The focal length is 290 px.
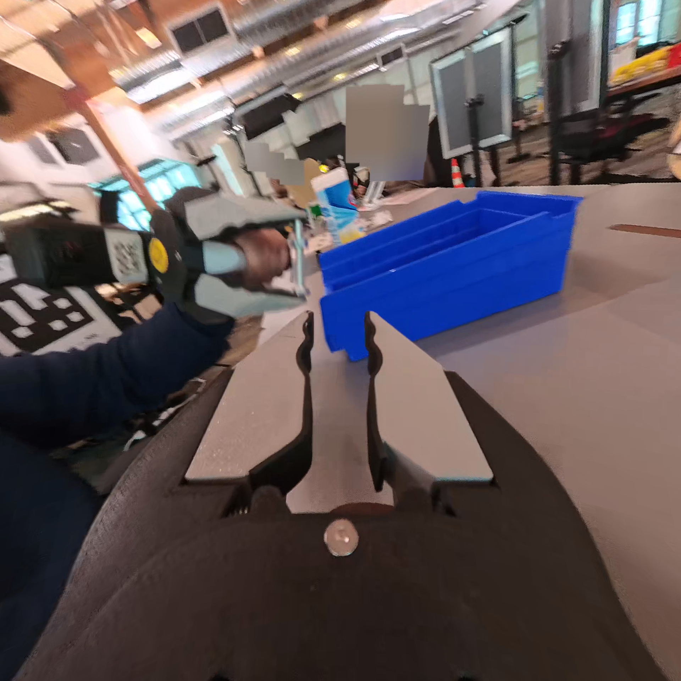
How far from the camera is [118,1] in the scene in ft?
8.896

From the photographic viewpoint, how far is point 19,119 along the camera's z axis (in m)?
3.558

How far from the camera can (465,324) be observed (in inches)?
13.86

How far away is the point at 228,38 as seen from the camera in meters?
3.162

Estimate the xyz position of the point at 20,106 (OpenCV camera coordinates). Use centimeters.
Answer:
(-393.6, -287.7, 350.9)

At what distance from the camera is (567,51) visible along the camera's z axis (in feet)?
2.365

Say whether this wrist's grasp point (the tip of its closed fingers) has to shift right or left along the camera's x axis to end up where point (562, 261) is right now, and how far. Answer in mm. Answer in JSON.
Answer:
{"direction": "right", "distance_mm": 245}

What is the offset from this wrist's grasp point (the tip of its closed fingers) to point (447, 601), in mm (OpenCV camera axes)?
(16, 53, -110)

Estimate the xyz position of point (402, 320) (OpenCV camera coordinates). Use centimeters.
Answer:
(7.4, -2.4, 33.9)

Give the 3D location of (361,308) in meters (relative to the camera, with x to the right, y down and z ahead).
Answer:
(0.023, -0.036, 0.323)

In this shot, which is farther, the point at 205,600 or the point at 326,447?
the point at 326,447

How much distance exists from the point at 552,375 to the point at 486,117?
121.4cm

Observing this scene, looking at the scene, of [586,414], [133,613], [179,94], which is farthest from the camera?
[179,94]

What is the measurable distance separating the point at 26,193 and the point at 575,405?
6006mm

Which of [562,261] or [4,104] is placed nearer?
[562,261]

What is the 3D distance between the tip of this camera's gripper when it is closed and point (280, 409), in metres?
0.082

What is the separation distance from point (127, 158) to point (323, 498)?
5.693 metres

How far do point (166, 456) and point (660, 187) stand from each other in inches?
29.93

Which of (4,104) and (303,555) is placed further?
(4,104)

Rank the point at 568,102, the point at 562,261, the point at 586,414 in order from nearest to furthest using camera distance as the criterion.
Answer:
1. the point at 586,414
2. the point at 562,261
3. the point at 568,102

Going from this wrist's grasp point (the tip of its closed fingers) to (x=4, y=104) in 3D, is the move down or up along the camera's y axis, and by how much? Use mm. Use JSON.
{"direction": "up", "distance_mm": 2769}

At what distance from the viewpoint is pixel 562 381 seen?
0.783 feet

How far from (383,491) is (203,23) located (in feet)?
15.737

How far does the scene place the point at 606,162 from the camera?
2241mm

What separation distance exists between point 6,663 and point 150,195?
217.81 inches

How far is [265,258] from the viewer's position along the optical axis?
26.4cm

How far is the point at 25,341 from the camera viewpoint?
630mm
